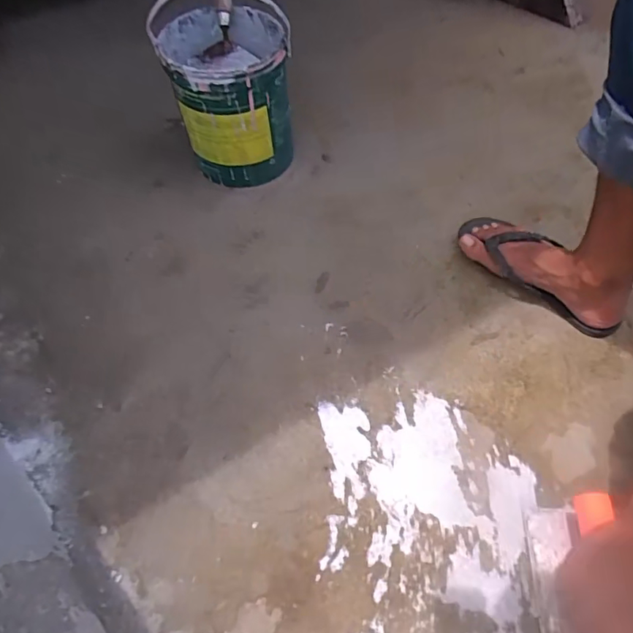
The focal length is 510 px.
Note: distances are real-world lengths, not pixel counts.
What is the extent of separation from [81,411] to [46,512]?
112 mm

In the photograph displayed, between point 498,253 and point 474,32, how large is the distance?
0.580m

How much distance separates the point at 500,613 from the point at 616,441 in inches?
9.28

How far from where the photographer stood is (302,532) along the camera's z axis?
0.546m

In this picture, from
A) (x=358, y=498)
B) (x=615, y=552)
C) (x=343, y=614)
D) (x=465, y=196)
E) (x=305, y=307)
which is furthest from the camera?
(x=465, y=196)

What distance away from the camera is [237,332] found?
68.0 cm

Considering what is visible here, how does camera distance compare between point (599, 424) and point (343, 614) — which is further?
point (599, 424)

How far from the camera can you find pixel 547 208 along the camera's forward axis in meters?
0.770

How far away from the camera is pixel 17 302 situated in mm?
702

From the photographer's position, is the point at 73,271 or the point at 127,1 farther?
the point at 127,1

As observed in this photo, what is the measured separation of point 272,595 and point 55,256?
21.37 inches

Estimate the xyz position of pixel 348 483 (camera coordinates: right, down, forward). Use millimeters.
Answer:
(36, 184, 572)

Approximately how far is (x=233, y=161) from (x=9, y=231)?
33.0 centimetres

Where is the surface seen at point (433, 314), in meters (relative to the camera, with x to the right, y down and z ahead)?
(0.159, -0.003, 0.684)

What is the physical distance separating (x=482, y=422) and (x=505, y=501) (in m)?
0.091

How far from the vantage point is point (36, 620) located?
1.374 ft

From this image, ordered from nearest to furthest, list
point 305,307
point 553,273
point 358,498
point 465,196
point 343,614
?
point 343,614
point 358,498
point 553,273
point 305,307
point 465,196

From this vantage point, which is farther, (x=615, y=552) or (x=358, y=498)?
(x=358, y=498)

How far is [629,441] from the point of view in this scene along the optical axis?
0.574 metres

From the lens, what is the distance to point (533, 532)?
528 mm

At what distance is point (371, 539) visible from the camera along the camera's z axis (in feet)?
1.773

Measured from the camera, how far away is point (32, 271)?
73.0 centimetres

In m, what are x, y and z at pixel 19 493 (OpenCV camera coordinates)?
(-0.312, 0.186, 0.576)
